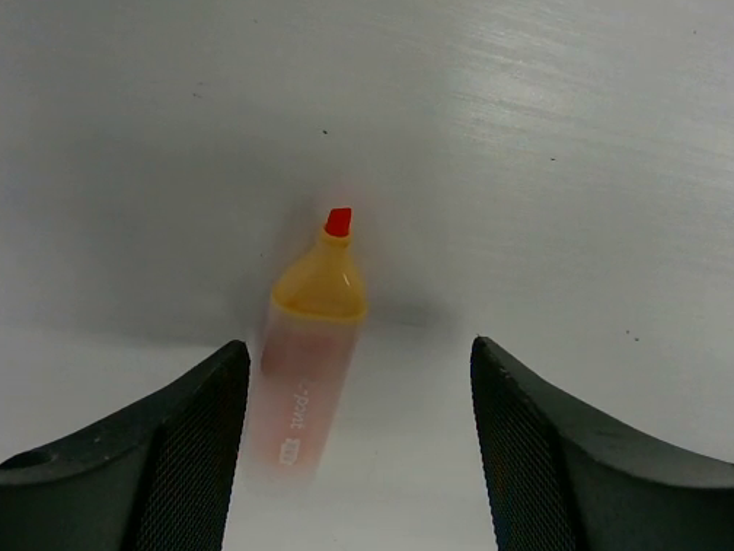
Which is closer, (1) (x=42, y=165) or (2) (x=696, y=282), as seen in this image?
(1) (x=42, y=165)

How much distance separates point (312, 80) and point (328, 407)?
0.320 feet

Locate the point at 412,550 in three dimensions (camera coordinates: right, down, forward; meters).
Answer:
(0.019, 0.113, 0.233)

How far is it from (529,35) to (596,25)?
0.01 m

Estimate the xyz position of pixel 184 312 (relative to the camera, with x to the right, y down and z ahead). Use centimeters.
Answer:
(-4.8, 1.0, 14.8)

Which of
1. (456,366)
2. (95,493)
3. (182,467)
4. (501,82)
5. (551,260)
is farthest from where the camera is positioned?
(456,366)

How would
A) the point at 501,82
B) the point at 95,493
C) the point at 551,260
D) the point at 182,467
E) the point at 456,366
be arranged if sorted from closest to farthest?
1. the point at 95,493
2. the point at 182,467
3. the point at 501,82
4. the point at 551,260
5. the point at 456,366

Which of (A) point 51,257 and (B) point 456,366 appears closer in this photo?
(A) point 51,257

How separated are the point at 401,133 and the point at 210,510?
8.7cm

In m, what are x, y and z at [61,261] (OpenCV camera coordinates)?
(-0.073, -0.003, 0.136)

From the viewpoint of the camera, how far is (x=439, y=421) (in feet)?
0.60

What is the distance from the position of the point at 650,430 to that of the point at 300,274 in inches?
5.39

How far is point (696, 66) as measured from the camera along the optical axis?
0.12m

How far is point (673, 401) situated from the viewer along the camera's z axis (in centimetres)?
18.6

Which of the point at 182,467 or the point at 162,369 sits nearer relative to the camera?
the point at 182,467

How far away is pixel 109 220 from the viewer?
13.0 centimetres

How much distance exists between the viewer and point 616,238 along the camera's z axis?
0.14 meters

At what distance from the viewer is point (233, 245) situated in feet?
0.45

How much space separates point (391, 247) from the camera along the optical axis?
5.53 inches

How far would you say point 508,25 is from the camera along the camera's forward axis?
11.1 cm

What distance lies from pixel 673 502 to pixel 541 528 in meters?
0.04

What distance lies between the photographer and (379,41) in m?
0.11

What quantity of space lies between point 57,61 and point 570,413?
0.382 feet
